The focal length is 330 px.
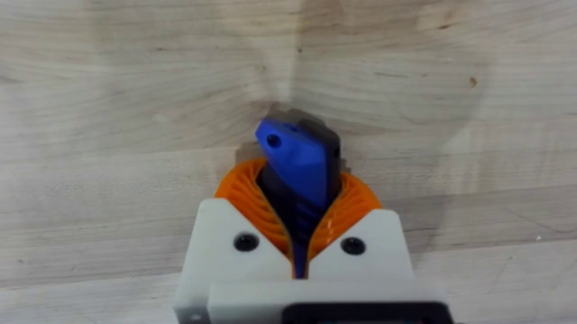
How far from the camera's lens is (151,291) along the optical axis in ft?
0.780

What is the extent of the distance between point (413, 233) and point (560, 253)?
0.377 feet

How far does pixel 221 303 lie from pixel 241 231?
0.040m

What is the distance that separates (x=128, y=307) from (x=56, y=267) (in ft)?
0.187

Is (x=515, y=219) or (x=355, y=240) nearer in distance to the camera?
(x=355, y=240)

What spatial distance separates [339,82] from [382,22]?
3.7 centimetres

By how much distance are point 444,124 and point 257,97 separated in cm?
10.8

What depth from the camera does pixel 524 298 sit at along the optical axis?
255mm

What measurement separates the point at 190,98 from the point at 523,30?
0.597 ft

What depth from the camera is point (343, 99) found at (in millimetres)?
182

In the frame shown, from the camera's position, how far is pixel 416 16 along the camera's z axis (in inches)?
6.68

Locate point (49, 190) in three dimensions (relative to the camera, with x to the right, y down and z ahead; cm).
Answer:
(-14.9, 2.0, 20.2)

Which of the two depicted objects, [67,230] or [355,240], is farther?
[67,230]

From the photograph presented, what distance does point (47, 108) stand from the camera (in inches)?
7.16

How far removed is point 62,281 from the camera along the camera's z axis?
229mm

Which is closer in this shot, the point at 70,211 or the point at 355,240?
the point at 355,240

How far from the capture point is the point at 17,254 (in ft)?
0.719

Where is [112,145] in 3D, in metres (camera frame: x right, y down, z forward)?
(-0.105, -0.007, 0.192)

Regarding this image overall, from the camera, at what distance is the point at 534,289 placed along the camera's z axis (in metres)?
0.253

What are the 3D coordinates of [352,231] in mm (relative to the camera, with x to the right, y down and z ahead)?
(25, 32, 141)

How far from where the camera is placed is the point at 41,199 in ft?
0.670
